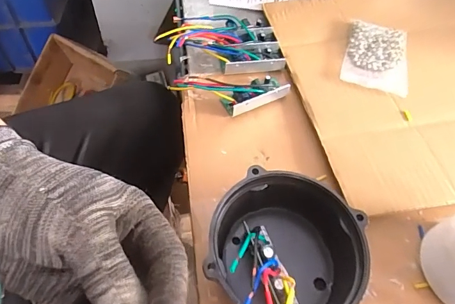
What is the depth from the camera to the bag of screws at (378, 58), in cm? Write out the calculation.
Edges: (340, 66), (408, 83)
Actual size across the line of sight ≈ 9.3 cm
Size in pixels = √((408 − 340)² + (83 − 66)²) = 70 px
Focal length ≈ 380 px
Distance = focal length × actual size / size in pixels = 380 × 9.3 / 70 = 50.5 cm
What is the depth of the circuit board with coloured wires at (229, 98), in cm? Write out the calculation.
Edges: (168, 89), (290, 89)
Actual size across the line of sight ≈ 15.5 cm
Size in pixels = 290 − 168 = 122 px
Distance = focal length × actual size / size in pixels = 380 × 15.5 / 122 = 48.3 cm
